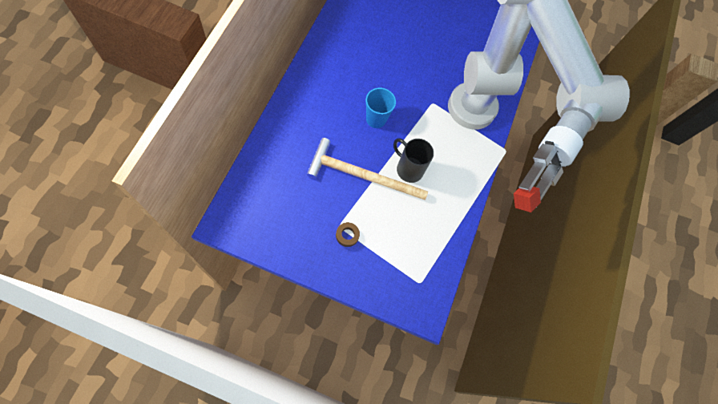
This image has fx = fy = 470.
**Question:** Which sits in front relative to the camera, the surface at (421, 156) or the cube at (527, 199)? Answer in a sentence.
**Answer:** The cube at (527, 199) is in front.

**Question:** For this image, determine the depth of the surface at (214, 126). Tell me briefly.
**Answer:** Close to 1.18 metres.

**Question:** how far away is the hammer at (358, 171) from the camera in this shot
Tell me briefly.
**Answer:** Estimated at 1.22 metres.

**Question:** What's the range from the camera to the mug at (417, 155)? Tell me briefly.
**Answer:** Maybe 1.26 metres.

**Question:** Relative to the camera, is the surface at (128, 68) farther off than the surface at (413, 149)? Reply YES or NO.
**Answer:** YES.

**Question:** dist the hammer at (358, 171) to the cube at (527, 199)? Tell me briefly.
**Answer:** About 0.43 metres apart.

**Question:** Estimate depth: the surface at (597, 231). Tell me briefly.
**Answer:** Close to 1.27 metres.

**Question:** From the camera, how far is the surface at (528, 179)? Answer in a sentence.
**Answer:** The surface at (528, 179) sits about 1.00 metres away.

